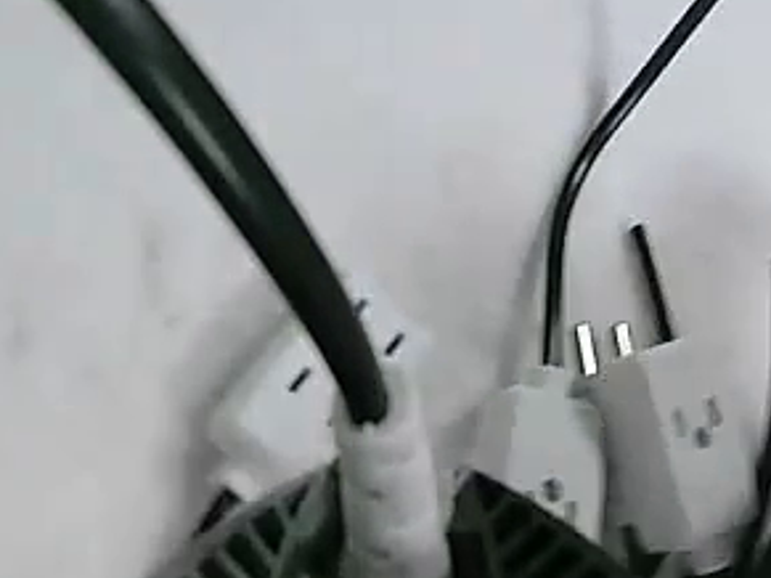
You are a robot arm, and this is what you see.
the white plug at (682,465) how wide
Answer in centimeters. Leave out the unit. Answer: 3.5
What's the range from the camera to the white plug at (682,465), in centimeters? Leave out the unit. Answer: 29.0
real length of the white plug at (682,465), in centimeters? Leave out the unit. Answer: 4.9
